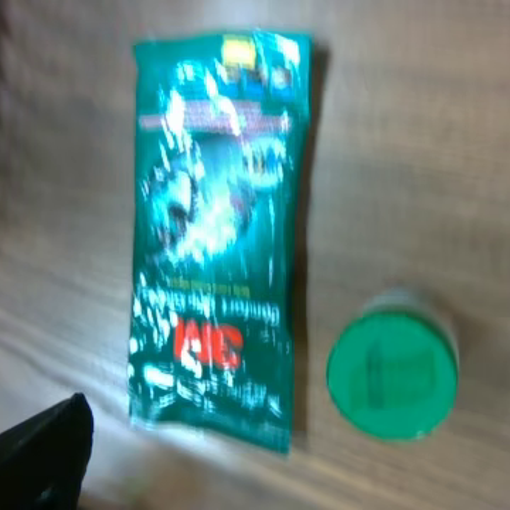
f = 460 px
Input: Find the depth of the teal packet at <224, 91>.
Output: The distance between the lens and the teal packet at <224, 91> is 30.6 centimetres.
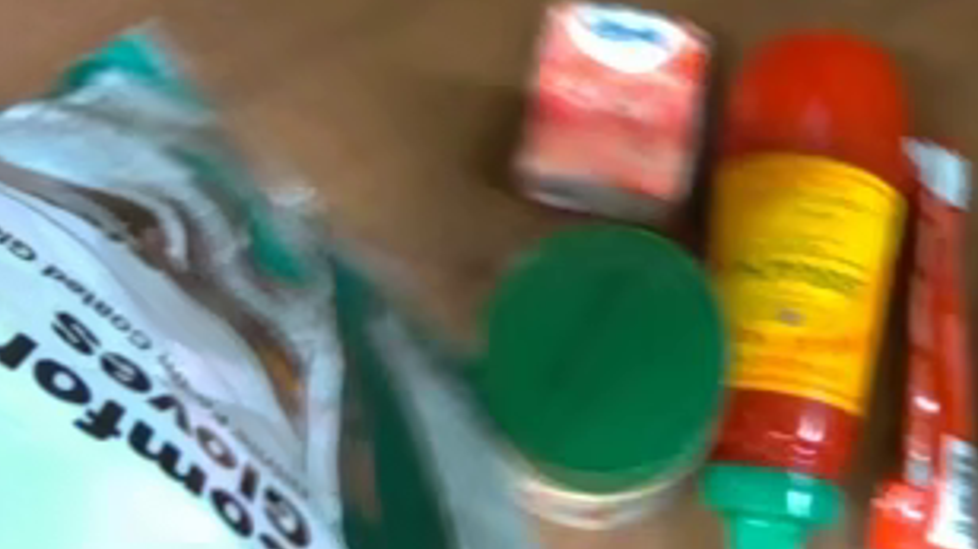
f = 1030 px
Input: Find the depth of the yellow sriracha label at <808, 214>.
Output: The distance between the lens and the yellow sriracha label at <808, 214> is 32.1 centimetres.
